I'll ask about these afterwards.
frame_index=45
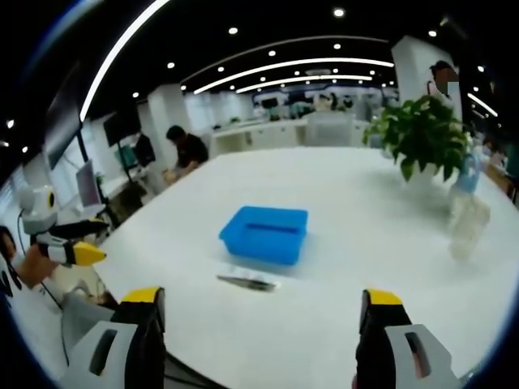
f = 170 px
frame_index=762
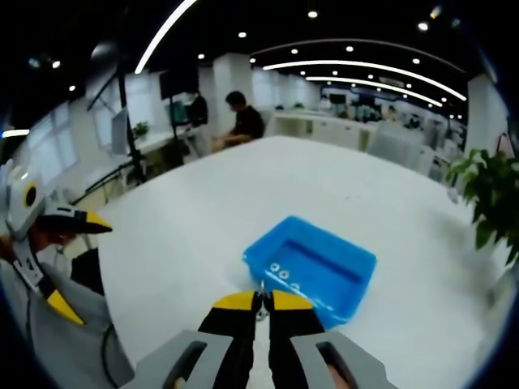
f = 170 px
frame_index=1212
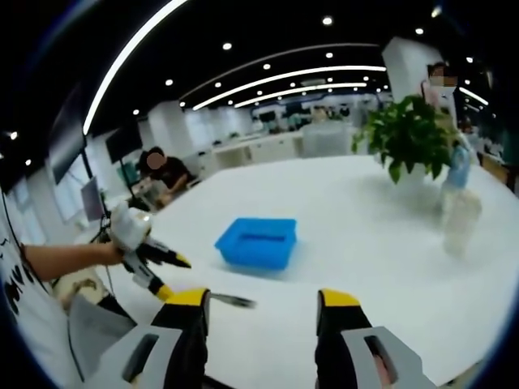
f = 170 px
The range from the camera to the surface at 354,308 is 7.2 centimetres.
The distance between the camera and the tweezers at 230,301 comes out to 29.5 centimetres.
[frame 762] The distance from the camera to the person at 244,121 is 179.4 centimetres.
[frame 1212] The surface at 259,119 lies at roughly 511.3 centimetres from the camera.
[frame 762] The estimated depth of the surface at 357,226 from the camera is 34.6 centimetres.
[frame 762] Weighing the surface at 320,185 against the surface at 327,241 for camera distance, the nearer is the surface at 327,241.
